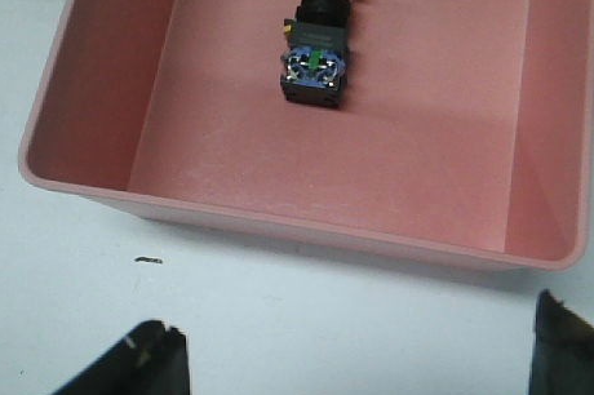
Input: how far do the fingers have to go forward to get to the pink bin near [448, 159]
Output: 10.0 inches
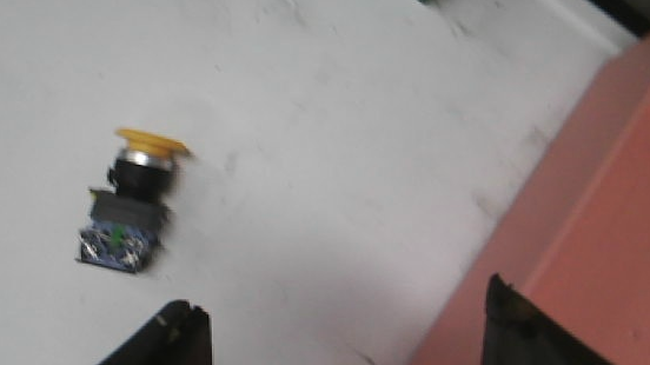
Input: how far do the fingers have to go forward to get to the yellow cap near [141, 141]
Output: 7.7 inches
